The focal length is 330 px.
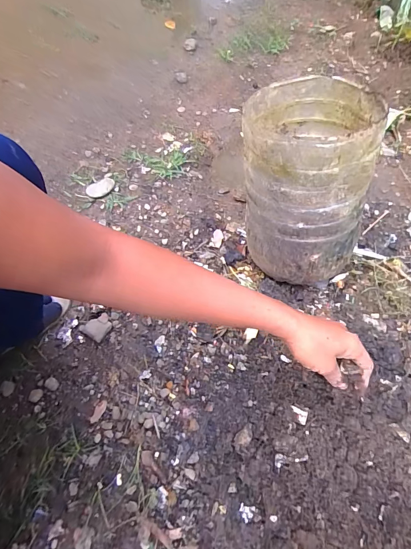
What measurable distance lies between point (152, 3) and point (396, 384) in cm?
161.4

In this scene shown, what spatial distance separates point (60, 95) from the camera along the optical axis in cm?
99.3

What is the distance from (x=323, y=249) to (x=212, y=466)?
0.348 meters

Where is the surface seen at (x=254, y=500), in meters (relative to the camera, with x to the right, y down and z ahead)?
(0.064, 0.292, 0.439)

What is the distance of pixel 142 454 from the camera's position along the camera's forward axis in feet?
1.544

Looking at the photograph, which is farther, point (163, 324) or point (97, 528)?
point (163, 324)

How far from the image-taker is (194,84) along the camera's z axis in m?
1.026

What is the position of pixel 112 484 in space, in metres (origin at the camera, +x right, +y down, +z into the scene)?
(-0.126, 0.283, 0.459)

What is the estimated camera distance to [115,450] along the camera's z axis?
47.8 centimetres

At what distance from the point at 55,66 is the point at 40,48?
143mm

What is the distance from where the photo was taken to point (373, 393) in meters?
0.510

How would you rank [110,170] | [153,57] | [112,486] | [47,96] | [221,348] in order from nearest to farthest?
1. [112,486]
2. [221,348]
3. [110,170]
4. [47,96]
5. [153,57]

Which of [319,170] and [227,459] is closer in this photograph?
[319,170]

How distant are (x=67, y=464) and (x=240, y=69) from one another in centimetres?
116.2

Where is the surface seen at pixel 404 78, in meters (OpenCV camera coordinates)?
(0.660, -0.647, 1.083)

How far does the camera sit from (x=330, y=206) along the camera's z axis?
17.82 inches

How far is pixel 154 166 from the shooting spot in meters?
0.803

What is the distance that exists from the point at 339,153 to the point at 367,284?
11.22 inches

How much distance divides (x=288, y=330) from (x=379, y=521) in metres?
0.287

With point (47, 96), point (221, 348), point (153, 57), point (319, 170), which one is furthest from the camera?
point (153, 57)

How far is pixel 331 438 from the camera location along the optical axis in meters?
0.435

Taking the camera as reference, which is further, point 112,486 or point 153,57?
point 153,57

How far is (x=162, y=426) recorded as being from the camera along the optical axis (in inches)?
19.06
